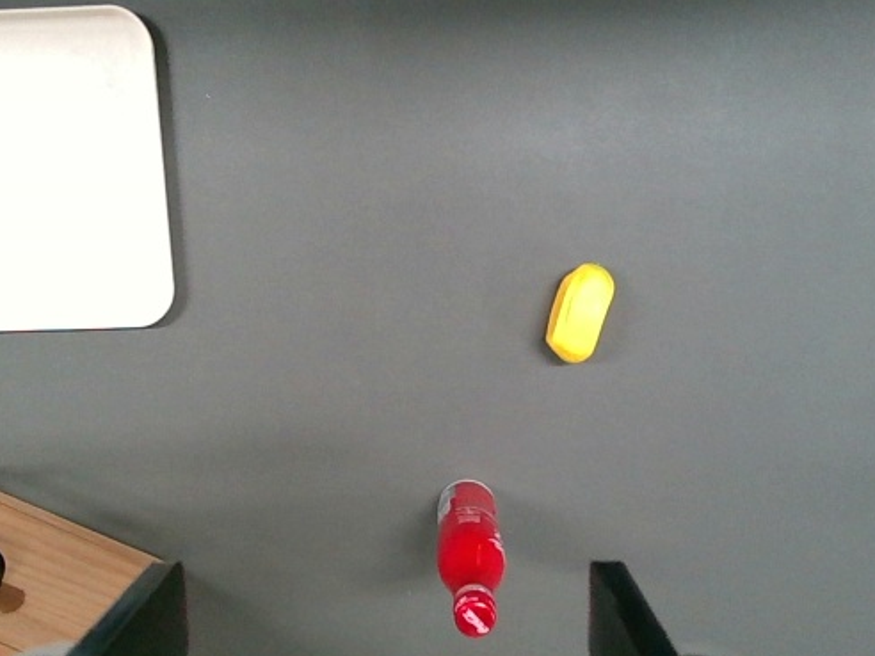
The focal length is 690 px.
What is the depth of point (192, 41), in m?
0.566
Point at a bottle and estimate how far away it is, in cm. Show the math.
Position in the image: (472, 553)
Edge pixels: (438, 559), (504, 559)
Span in the image = 504 - 438 = 66 px
Physical span ≈ 4.7 cm
Distance = focal length * physical span / span in the image = 690 * 4.7 / 66 = 49.1 cm
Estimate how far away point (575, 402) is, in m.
0.609
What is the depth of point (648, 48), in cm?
56.6
